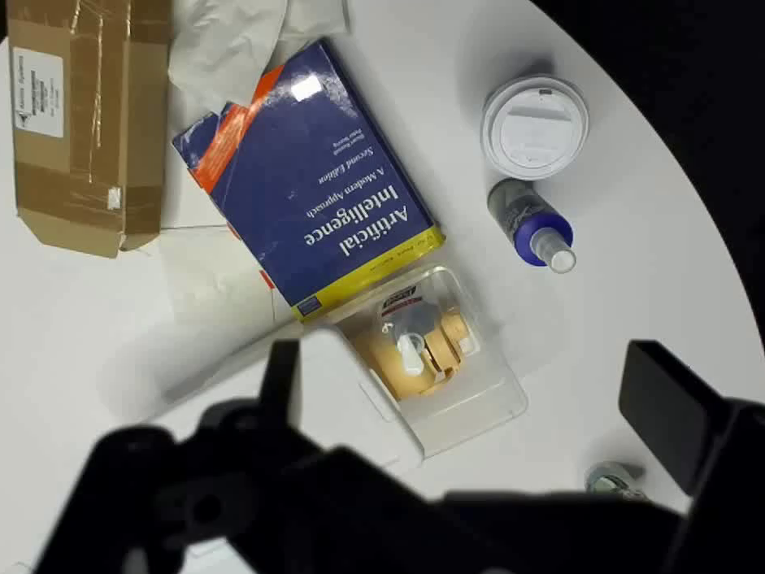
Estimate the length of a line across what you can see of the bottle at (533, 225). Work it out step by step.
Actual span ~ 4.7 cm
Edges: (514, 245), (552, 207)
Span in the image = sqrt((552 - 514)**2 + (245 - 207)**2) = 54 px
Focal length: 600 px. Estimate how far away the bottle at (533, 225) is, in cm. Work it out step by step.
Distance from the camera = focal length * actual span / span in the image = 600 * 4.7 / 54 = 52.2 cm
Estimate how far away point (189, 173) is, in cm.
65.4
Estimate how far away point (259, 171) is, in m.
0.610
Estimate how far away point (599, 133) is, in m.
0.633
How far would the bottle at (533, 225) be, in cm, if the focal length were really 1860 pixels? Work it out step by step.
Distance from the camera = focal length * actual span / span in the image = 1860 * 4.7 / 54 = 161.9 cm
